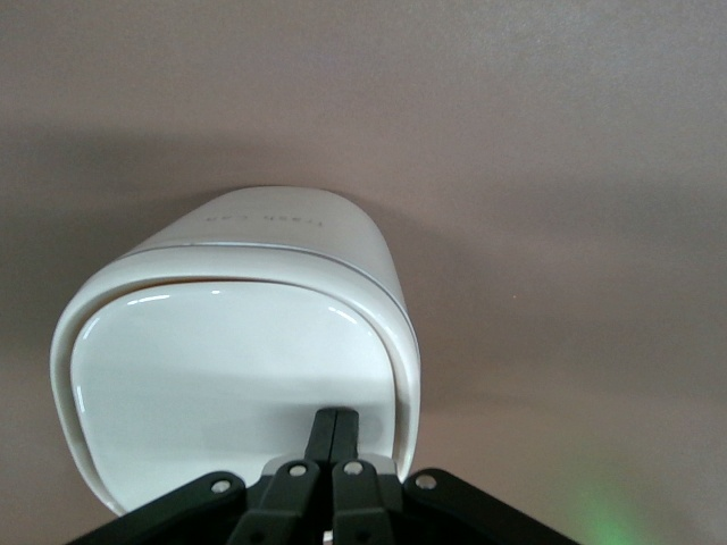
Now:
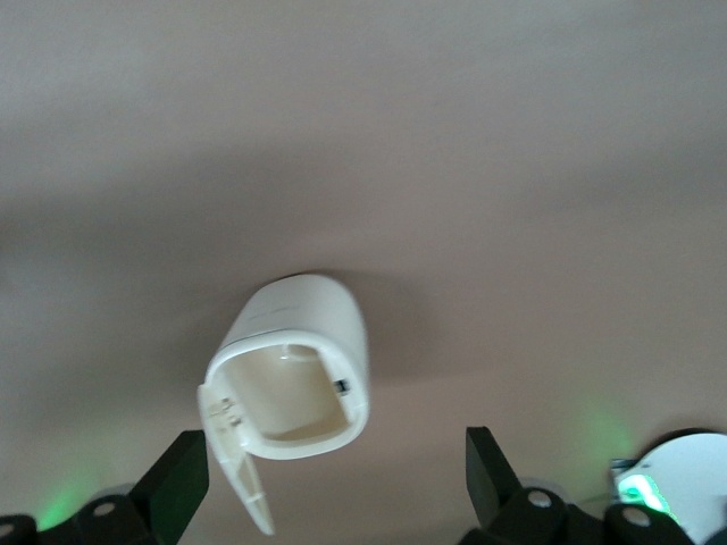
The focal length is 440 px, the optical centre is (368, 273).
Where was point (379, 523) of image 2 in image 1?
out of view
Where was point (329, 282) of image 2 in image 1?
[365, 219]
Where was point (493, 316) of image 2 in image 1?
[581, 359]
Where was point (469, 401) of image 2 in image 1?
[487, 478]
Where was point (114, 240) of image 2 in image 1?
out of view
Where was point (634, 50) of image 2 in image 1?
out of view
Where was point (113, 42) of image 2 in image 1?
out of view
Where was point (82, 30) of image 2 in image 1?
out of view
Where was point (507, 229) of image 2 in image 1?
[666, 227]
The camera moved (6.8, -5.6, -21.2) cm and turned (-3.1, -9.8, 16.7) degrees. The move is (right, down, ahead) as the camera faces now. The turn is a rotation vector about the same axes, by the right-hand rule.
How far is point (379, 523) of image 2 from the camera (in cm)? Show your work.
Match in image 1: out of view, so can't triangulate
Depth by eye ≈ 65.6 cm
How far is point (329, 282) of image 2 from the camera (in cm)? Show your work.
Match in image 1: (365, 219)
Lens distortion: small
With the camera's turn undone = (365, 219) rotated by (3.1, 9.8, -16.7) degrees = (421, 186)
Parallax in y = 186 - 282 = -96 px
Pixels from centre = 186 - 273 = -87 px
Depth = (focal length × move down - pixels from centre × move ahead) / parallax = (440 × (-5.6) - (-87) × (-21.2)) / (-96) = (-2464 - 1844.4) / (-96) = -4308.4 / (-96) = 44.9 cm
